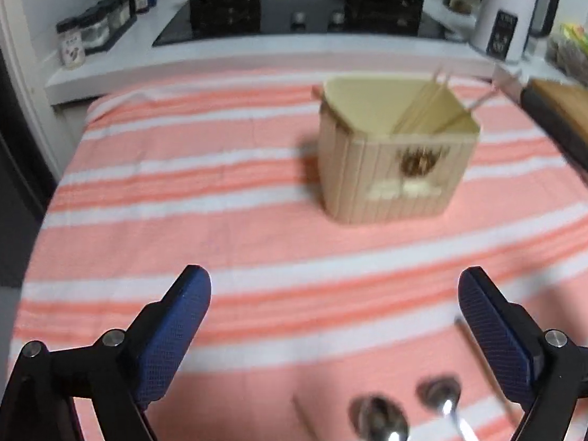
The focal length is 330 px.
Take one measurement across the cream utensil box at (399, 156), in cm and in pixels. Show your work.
Physical span ≈ 17.7 cm
Endpoints: (399, 77), (399, 219)
Apparent span = 219 − 77 = 142 px
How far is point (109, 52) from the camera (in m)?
0.58
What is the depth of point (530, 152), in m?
0.51
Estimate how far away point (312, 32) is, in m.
0.67
